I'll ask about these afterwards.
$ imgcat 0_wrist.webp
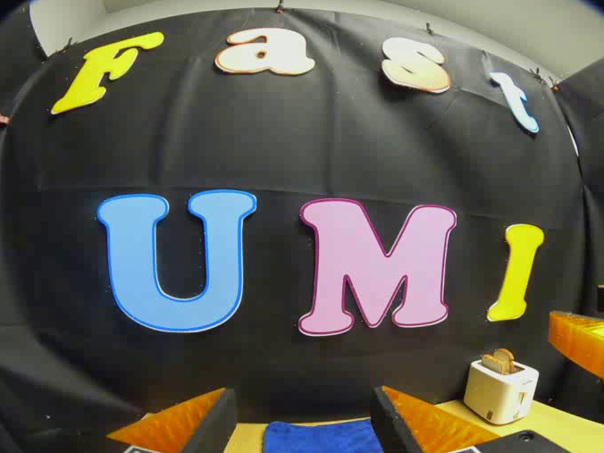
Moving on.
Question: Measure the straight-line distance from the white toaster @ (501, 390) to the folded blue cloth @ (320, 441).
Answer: 0.456 m

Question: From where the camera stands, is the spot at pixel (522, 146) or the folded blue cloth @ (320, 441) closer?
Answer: the folded blue cloth @ (320, 441)

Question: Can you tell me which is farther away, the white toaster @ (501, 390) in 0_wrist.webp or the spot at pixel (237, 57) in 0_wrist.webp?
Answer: the spot at pixel (237, 57) in 0_wrist.webp

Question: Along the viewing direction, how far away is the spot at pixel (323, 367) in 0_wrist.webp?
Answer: 0.536 m

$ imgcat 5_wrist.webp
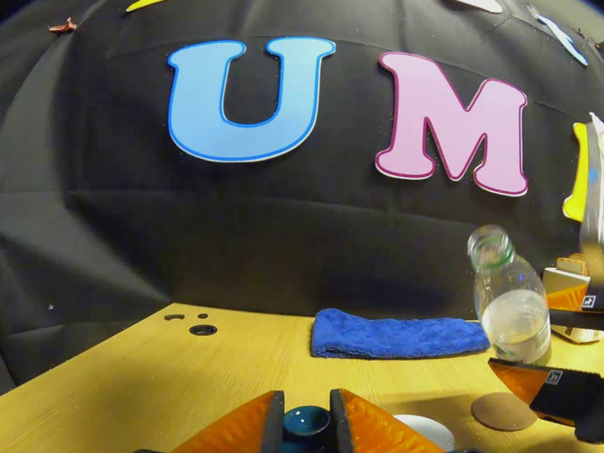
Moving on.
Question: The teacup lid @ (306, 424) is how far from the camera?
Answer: 0.098 m

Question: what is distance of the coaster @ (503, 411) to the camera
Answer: 0.201 m

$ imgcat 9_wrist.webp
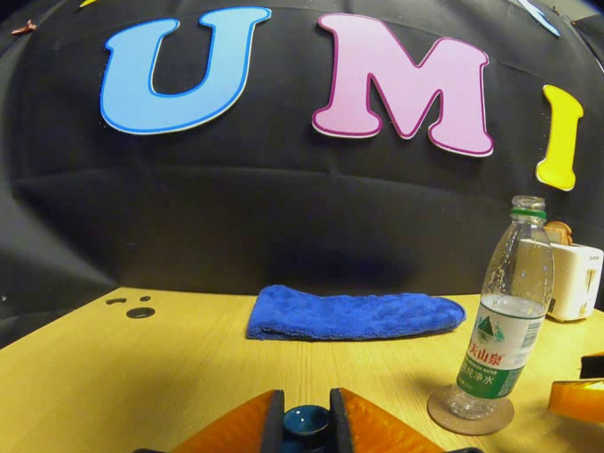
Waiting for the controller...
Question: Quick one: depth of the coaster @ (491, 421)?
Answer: 0.149 m

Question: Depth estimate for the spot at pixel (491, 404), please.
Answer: 0.152 m

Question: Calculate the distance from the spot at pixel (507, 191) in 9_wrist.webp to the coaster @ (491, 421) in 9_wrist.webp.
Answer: 0.476 m

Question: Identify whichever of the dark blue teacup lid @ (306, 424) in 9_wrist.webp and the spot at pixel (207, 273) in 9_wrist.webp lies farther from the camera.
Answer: the spot at pixel (207, 273) in 9_wrist.webp

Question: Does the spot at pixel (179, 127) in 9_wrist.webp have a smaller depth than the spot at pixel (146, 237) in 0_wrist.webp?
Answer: yes

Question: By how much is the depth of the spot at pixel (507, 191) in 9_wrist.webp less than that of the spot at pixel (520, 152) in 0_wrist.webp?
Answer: 0.156 m

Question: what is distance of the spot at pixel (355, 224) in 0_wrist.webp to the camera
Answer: 0.550 m

